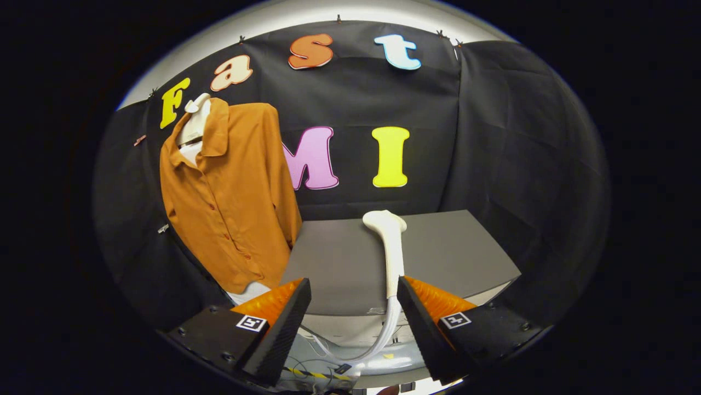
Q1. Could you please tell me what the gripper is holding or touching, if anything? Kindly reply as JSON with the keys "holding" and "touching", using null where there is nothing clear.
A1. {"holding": null, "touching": null}

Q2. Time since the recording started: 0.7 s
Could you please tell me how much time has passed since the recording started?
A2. 0.7 seconds

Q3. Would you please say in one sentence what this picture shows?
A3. A wide-angle view from a gripper shows a button-up garment on a hanging form beside a grey surface with a white, long-handled device, in front of a black backdrop with colourful letters.

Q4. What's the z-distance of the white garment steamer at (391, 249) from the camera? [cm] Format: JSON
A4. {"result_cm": 33.3}

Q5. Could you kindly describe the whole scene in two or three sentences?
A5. The fisheye view shows a black fabric backdrop decorated with large colourful letters, with an orange-brown button-up garment displayed on the left. A white handheld device with a pale hose stands in front of a dark grey surface near the centre. The two gripper fingers, with orange parts and square black-and-white markers, are visible at the bottom.

